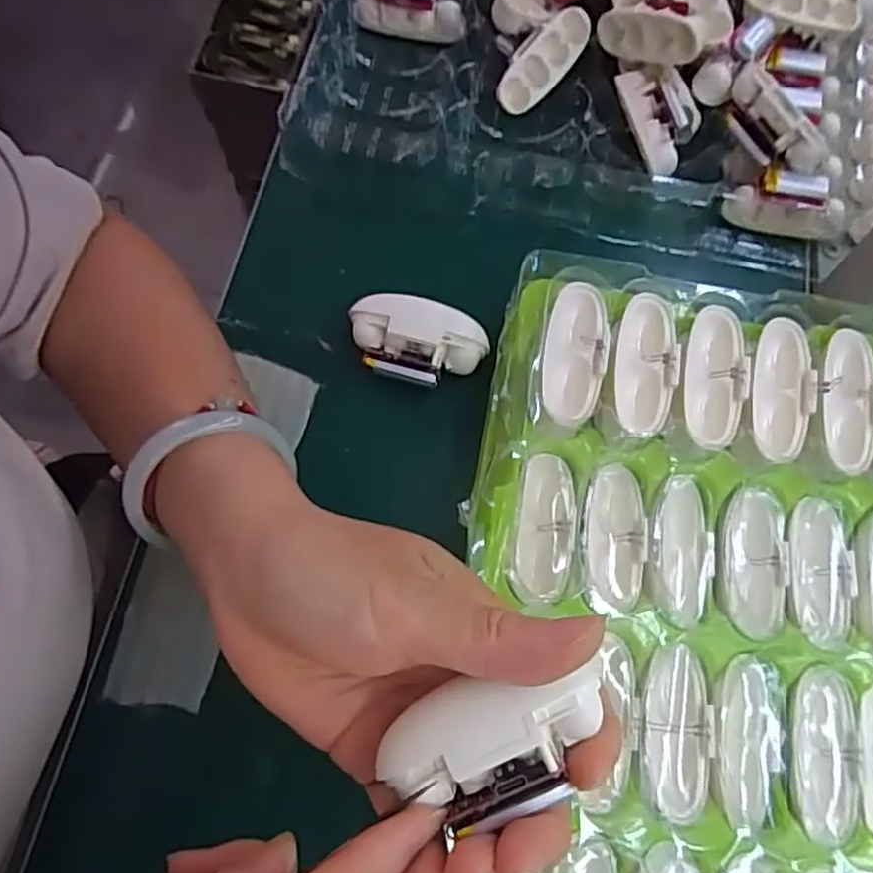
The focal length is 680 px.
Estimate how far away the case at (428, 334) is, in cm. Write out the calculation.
Edge pixels: (348, 317), (490, 351)
Actual size ≈ 6.9 cm
Size in the image = √((490 − 348)² + (351 − 317)²) = 146 px
Distance = focal length × actual size ÷ size in the image = 680 × 6.9 ÷ 146 = 32.1 cm
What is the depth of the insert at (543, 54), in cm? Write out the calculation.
Edge pixels: (585, 11), (502, 110)
Actual size ≈ 7.0 cm
Size in the image = √((585 − 502)² + (110 − 11)²) = 129 px
Distance = focal length × actual size ÷ size in the image = 680 × 7.0 ÷ 129 = 36.9 cm
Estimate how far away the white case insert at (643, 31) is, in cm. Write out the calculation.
Edge pixels: (596, 30), (699, 38)
Actual size ≈ 5.4 cm
Size in the image = √((699 − 596)² + (38 − 30)²) = 103 px
Distance = focal length × actual size ÷ size in the image = 680 × 5.4 ÷ 103 = 35.7 cm
